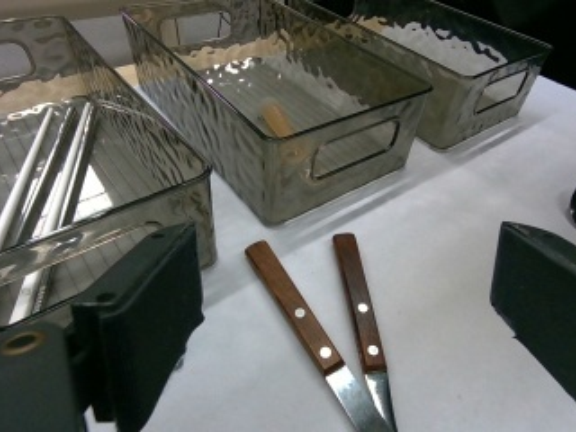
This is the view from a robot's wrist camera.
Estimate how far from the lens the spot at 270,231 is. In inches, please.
I'd say 11.0 inches.
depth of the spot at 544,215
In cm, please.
That's 30.7 centimetres.
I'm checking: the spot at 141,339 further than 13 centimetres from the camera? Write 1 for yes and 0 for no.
0
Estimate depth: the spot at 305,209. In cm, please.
Its depth is about 28.8 centimetres.
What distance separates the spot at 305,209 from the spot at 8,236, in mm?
My estimate is 195 millimetres.
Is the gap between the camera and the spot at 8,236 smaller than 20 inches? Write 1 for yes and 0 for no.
1
